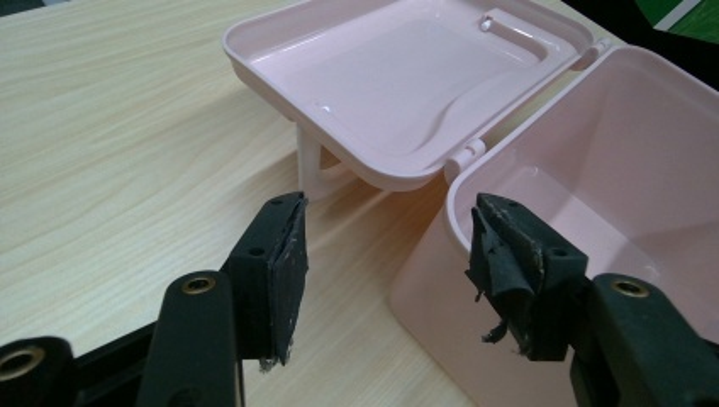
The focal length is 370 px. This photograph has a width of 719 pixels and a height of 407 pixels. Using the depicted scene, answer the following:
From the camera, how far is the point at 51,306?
220mm

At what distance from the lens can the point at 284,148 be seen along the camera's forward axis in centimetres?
30.9

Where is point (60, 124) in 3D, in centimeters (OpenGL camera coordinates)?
(-23.3, 6.2, -28.5)

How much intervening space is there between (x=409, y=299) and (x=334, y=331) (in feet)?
0.183

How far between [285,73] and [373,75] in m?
0.056

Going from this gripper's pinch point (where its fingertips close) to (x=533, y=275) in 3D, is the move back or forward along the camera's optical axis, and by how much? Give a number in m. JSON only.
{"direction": "back", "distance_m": 0.038}

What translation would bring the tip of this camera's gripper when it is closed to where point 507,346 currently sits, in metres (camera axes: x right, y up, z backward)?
(0.059, -0.059, -0.056)

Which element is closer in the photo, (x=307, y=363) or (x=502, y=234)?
(x=502, y=234)

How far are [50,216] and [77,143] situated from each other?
0.064 meters

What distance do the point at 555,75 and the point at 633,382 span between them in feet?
0.752

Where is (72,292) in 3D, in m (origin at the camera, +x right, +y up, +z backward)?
(-0.178, -0.055, -0.226)

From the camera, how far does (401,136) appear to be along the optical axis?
0.208 m

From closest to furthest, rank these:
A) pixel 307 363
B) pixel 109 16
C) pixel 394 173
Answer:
pixel 394 173 → pixel 307 363 → pixel 109 16

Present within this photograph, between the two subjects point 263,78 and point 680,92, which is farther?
point 680,92

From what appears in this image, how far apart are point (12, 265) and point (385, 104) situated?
0.829 ft

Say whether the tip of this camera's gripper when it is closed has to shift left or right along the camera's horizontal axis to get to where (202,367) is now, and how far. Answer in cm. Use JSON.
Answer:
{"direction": "left", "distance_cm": 3.2}

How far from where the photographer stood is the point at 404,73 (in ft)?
0.801

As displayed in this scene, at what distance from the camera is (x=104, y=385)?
0.204 ft

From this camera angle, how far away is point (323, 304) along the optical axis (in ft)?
0.813

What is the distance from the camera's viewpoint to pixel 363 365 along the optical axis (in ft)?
0.764

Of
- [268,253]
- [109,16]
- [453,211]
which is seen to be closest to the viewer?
[268,253]

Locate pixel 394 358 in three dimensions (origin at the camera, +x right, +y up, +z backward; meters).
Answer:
(0.023, -0.100, -0.238)

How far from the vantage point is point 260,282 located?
0.072m

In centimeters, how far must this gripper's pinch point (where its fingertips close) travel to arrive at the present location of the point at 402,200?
19.1

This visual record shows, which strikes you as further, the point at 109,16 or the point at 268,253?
the point at 109,16

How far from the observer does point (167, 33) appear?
357mm

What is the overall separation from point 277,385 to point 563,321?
0.626ft
